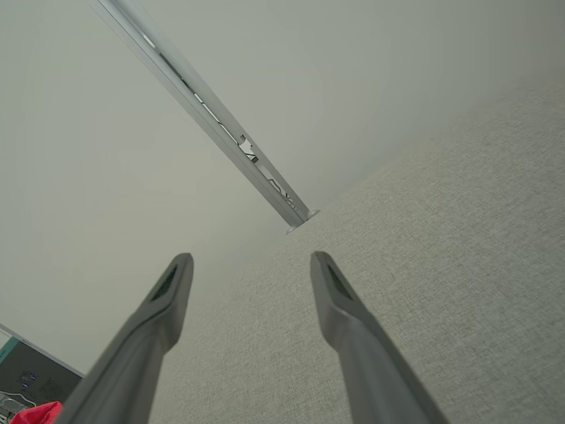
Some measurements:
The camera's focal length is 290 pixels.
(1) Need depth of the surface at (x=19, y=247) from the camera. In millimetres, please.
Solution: Its depth is about 736 mm.
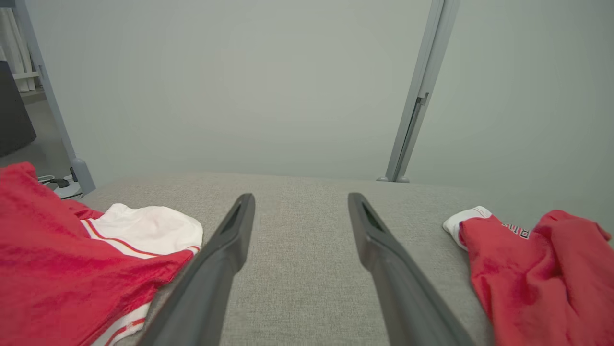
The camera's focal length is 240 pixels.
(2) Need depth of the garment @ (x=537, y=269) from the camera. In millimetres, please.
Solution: Its depth is about 207 mm.
